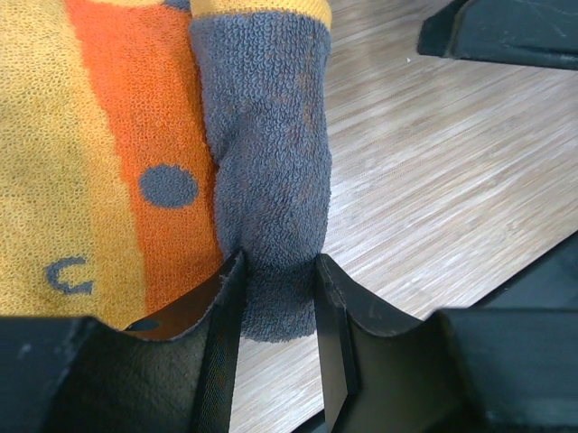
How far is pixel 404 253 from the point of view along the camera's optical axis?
19.2 centimetres

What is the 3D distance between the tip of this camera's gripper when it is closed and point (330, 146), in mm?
60

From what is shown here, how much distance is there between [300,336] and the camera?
0.146 metres

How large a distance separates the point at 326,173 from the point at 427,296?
0.360ft

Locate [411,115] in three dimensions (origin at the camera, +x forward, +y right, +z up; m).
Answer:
(0.184, 0.063, 0.054)

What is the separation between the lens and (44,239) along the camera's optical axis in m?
0.130

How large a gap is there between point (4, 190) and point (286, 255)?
103 millimetres

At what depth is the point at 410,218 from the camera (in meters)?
0.191

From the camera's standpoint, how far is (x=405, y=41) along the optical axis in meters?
0.178

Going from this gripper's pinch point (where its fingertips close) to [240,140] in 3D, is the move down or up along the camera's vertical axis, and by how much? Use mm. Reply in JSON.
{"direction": "up", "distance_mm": 47}

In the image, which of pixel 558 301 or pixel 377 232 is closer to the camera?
pixel 377 232

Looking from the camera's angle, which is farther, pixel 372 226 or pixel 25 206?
pixel 372 226

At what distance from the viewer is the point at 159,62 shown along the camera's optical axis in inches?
5.40

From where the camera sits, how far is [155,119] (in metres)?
0.138

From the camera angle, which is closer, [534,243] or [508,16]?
[508,16]

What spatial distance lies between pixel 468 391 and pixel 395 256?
6.35 inches

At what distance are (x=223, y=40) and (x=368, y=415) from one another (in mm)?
118

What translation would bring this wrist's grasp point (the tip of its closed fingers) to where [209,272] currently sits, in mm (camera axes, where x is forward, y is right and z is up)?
(1, -31, -5)

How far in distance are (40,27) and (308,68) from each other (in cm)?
9.5

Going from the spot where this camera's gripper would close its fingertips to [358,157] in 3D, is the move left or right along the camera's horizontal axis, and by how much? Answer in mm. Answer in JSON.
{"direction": "right", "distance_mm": 38}

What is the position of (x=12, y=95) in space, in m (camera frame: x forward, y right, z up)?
(0.122, -0.097, 0.043)

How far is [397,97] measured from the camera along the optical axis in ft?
0.591

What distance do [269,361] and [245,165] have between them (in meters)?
0.097

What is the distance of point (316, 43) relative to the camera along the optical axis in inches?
4.92

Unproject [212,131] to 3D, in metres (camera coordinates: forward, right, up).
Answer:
(0.132, -0.029, 0.033)

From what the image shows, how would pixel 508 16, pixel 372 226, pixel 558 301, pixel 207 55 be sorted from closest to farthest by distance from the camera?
1. pixel 508 16
2. pixel 207 55
3. pixel 372 226
4. pixel 558 301

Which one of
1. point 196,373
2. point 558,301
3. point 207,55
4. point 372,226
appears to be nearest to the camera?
point 196,373
